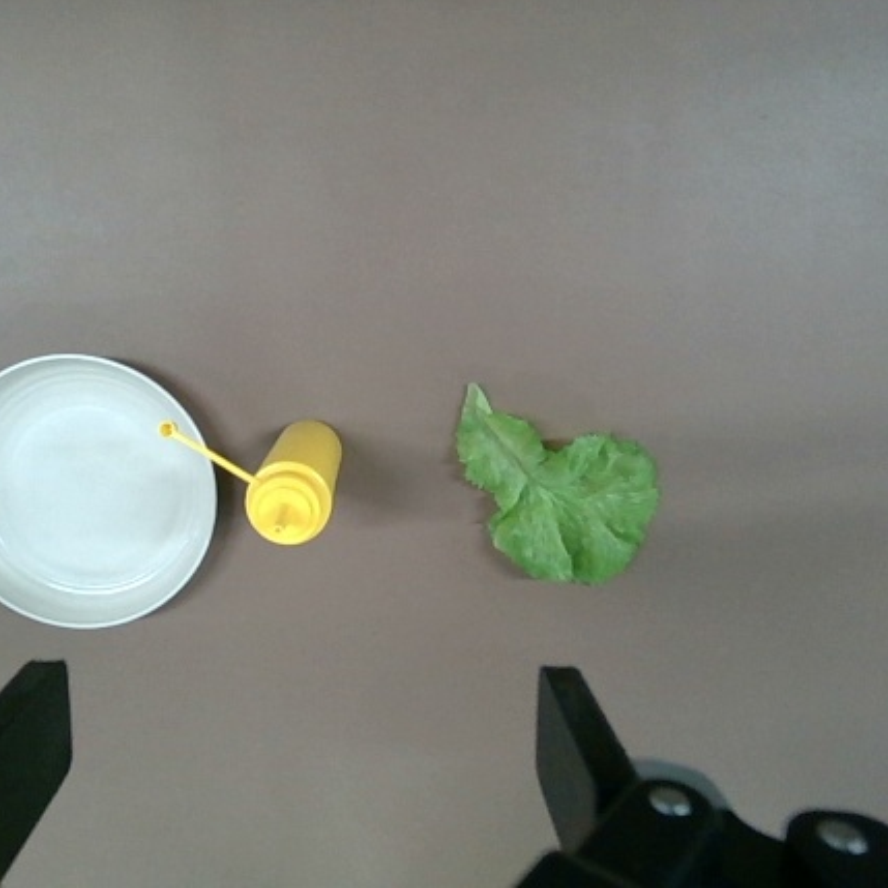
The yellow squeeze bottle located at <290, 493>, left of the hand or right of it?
left

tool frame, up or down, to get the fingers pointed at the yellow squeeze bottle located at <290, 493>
down

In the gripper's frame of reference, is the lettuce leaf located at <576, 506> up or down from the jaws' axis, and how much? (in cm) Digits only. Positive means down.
6.6

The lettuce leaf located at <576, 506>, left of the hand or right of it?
right

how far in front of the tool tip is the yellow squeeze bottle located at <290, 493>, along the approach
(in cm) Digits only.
26.6

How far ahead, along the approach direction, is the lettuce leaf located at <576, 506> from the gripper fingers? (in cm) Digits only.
39.7

